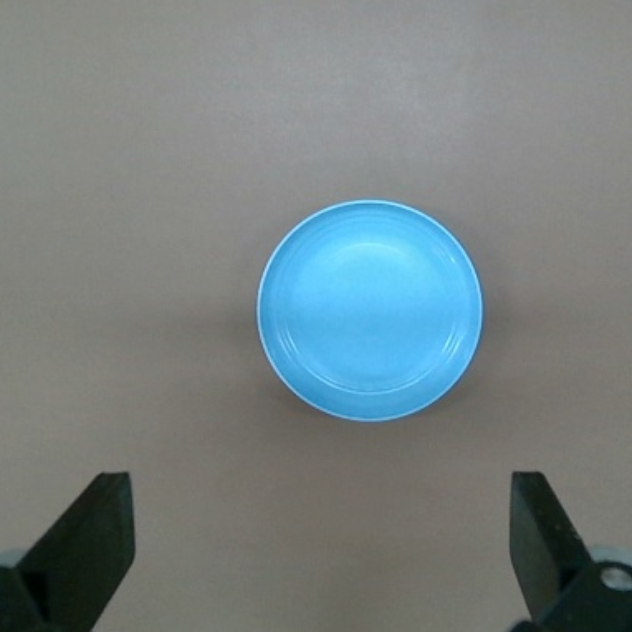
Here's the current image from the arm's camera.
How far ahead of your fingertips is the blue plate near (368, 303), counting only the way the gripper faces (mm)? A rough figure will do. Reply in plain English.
For the fingertips to be even with the blue plate, the arm must advance 415 mm.
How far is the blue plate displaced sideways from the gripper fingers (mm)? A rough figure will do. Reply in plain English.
The arm's lateral step to align the jaws with the blue plate is 13 mm right.
